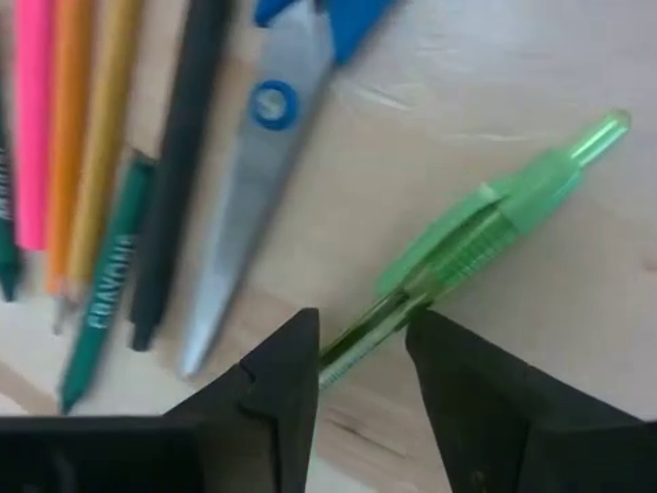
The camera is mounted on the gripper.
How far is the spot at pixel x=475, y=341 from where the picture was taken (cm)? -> 8.5 centimeters
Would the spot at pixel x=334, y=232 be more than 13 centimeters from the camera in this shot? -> No
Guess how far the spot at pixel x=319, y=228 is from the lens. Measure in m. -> 0.106 meters
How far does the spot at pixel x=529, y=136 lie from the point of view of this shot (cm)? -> 9.2 centimeters
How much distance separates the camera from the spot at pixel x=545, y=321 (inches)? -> 3.8 inches
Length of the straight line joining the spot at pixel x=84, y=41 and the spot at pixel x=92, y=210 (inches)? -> 1.7 inches
